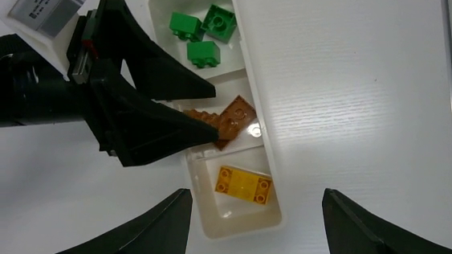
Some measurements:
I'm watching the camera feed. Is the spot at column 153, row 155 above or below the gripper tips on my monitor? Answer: In the photo, the spot at column 153, row 155 is above the gripper tips.
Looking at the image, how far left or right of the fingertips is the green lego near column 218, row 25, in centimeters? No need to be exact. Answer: Approximately 5 cm to the left.
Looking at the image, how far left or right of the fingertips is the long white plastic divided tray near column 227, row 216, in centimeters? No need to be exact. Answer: Approximately 4 cm to the left.
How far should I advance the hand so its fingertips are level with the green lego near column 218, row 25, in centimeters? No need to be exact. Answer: Something like 28 cm.
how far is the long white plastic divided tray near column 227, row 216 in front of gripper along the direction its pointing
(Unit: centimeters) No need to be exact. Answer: About 11 cm along the axis.
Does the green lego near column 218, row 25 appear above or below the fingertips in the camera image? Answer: In the camera image, the green lego near column 218, row 25 is above the fingertips.
